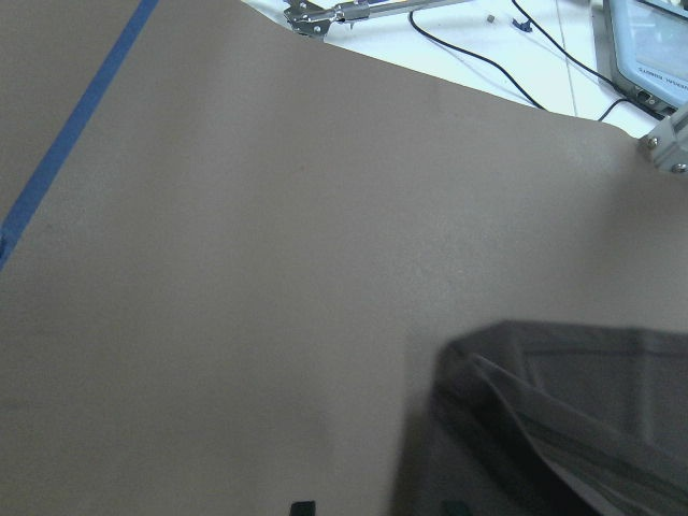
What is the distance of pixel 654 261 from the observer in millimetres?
321

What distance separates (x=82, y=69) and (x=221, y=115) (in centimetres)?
8.1

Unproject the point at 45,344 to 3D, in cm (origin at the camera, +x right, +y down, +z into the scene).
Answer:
(-12.3, 3.5, 20.6)

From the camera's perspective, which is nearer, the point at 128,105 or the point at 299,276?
the point at 299,276

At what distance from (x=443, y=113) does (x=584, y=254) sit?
13.0cm

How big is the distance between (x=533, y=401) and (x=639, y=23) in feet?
2.04

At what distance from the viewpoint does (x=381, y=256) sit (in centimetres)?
27.0

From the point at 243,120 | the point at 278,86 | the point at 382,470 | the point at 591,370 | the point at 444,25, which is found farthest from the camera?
the point at 444,25

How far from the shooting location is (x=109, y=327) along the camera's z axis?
216mm

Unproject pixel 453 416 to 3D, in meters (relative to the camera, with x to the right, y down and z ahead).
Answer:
(0.051, 0.073, 0.234)

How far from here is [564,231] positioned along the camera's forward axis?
31.4 centimetres

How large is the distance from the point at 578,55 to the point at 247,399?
612 millimetres

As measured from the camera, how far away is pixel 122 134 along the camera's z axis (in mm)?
267

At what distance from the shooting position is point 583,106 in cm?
56.8

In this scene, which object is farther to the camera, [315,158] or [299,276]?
[315,158]

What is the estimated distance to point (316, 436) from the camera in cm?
21.5

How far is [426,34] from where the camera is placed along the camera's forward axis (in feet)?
1.84

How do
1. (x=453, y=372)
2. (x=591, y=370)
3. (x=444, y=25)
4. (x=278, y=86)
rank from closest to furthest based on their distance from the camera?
1. (x=453, y=372)
2. (x=591, y=370)
3. (x=278, y=86)
4. (x=444, y=25)

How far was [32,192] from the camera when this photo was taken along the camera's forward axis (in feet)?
0.78

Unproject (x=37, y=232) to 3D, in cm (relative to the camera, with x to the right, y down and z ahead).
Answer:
(-14.1, -1.3, 22.8)

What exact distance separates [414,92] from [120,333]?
0.795ft

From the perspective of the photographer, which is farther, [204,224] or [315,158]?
[315,158]

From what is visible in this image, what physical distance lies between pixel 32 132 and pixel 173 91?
3.04 inches
